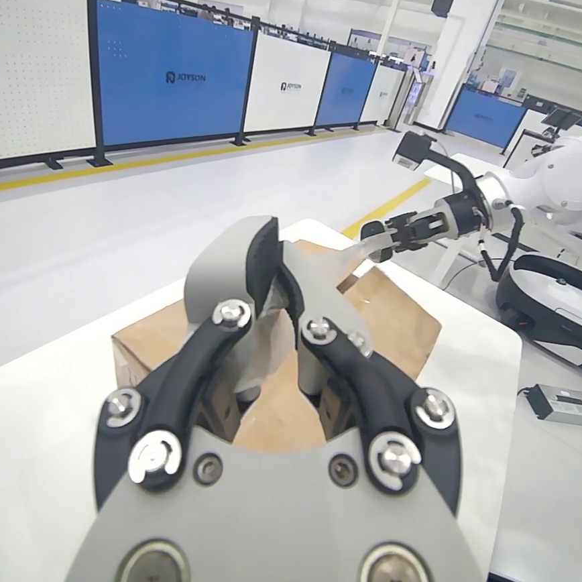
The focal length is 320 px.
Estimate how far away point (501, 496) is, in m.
0.400
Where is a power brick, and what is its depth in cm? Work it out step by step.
Location: (560, 406)
Opposite edges: (554, 422), (560, 387)
Apparent size = √((560 - 554)² + (422 - 387)²) = 36 px
True size ≈ 15.2 cm
Distance from the camera = focal length × true size / apparent size = 320 × 15.2 / 36 = 135.1 cm
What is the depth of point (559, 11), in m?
4.722
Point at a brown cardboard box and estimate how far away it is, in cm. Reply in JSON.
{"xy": [389, 319], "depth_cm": 38.2}
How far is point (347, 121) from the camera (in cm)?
465.0
